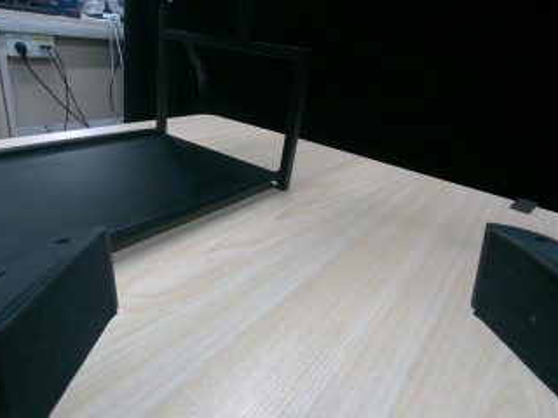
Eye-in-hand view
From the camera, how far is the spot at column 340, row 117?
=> Approximately 115.1 cm
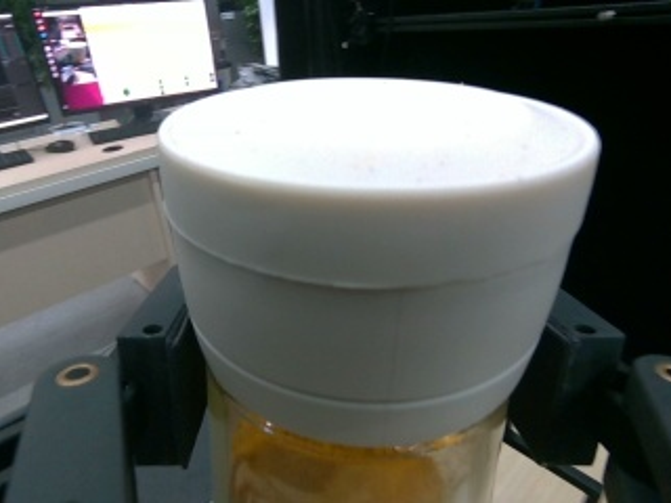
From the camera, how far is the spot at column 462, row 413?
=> Approximately 6.5 cm
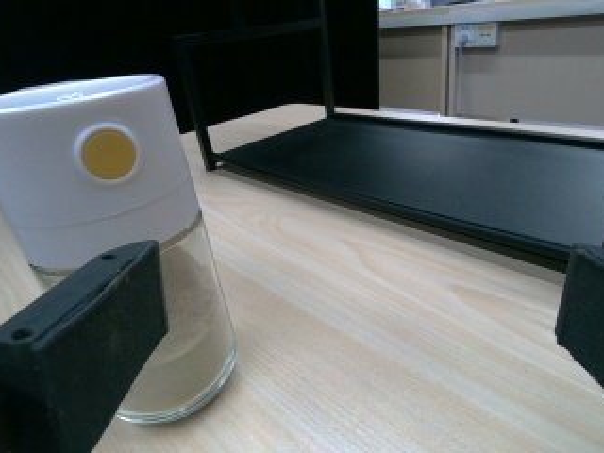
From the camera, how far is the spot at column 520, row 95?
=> Approximately 129.8 cm
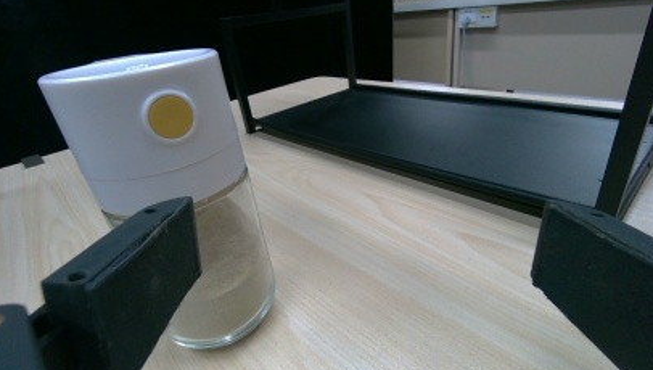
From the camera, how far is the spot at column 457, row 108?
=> Approximately 43.3 cm
